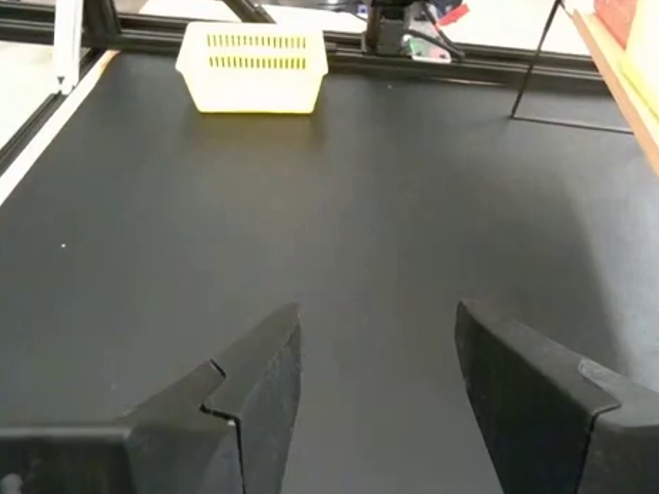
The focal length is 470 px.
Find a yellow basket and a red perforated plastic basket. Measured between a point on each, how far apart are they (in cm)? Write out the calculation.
Yellow basket: pixel (257, 54), depth ≈ 56.5 cm
Red perforated plastic basket: pixel (612, 14), depth ≈ 38.5 cm
Offset across the image ≈ 33.6 cm
Depth offset = 56.5 - 38.5 = 18.0 cm
Straight-line distance = sqrt(offset across the image^2 + depth offset^2) = sqrt(33.6^2 + 18.0^2) = 38.1 cm
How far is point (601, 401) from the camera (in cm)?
6.3
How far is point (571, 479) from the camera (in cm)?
6.5
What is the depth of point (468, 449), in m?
0.288
